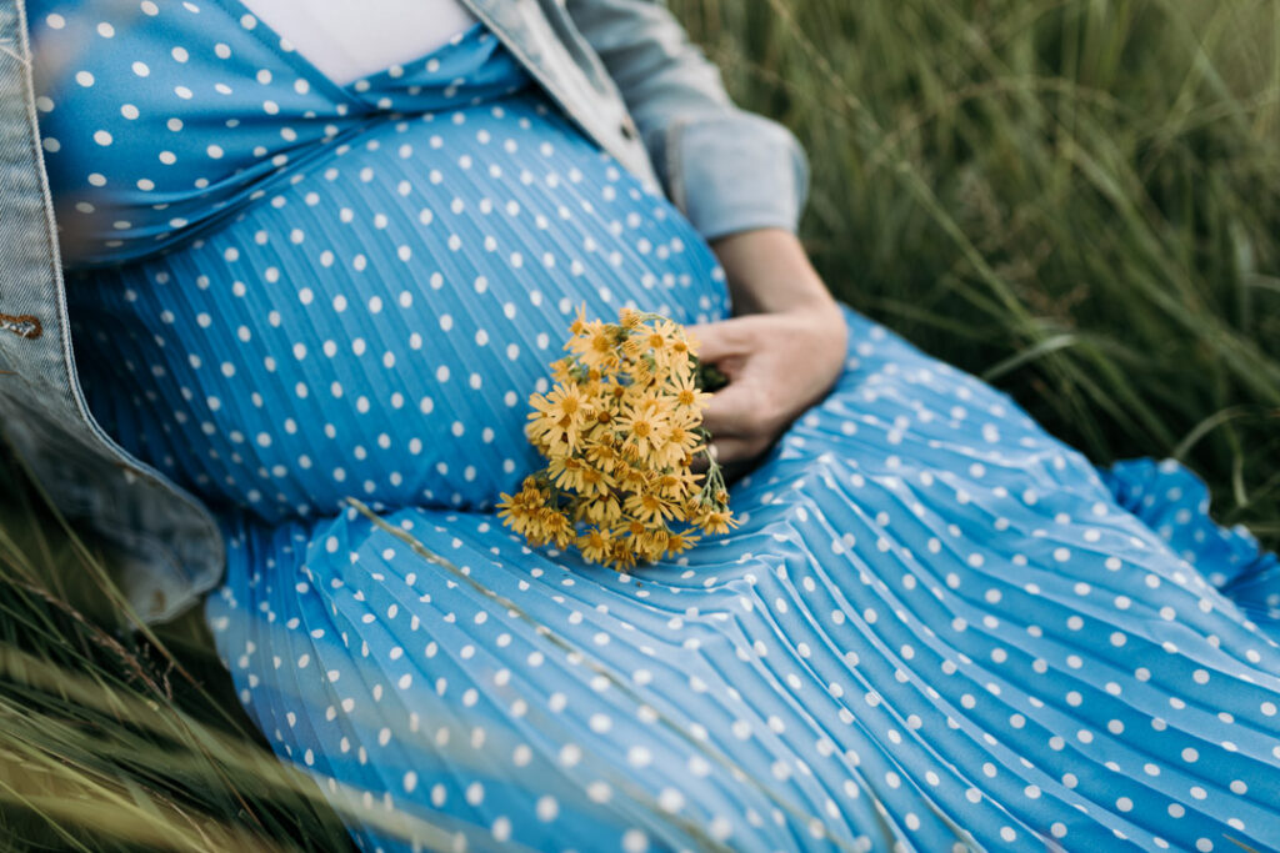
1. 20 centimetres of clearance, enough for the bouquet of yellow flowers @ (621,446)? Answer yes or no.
Yes
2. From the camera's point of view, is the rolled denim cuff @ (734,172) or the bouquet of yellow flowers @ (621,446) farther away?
The rolled denim cuff.
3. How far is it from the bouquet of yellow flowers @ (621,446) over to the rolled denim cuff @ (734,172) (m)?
roughly 0.306 metres
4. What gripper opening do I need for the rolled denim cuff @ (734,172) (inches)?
I'd estimate 4.4 inches.
